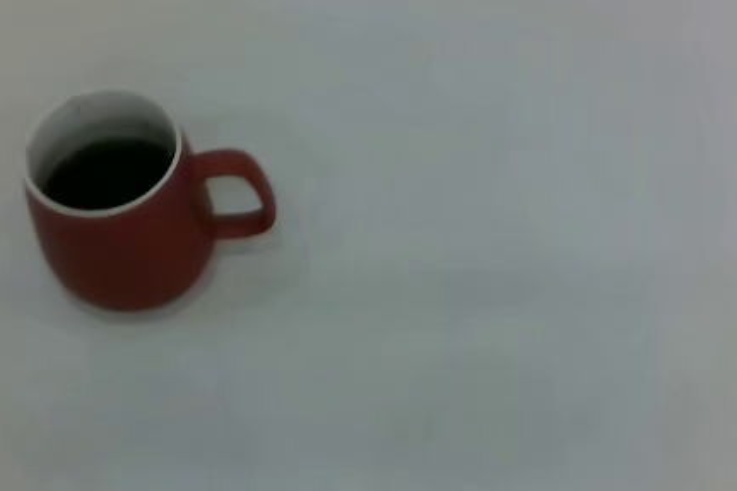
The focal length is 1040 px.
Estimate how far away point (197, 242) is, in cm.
55.6
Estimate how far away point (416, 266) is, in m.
0.584
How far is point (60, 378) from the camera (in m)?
0.556
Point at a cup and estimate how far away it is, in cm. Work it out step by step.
Location: (122, 231)
Edges: (67, 102), (199, 275)
Apparent size = √((199 - 67)² + (275 - 102)²) = 218 px
Actual size ≈ 11.3 cm
Depth = focal length · actual size / apparent size = 1040 · 11.3 / 218 = 53.9 cm
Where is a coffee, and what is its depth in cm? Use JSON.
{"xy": [108, 177], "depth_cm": 56.3}
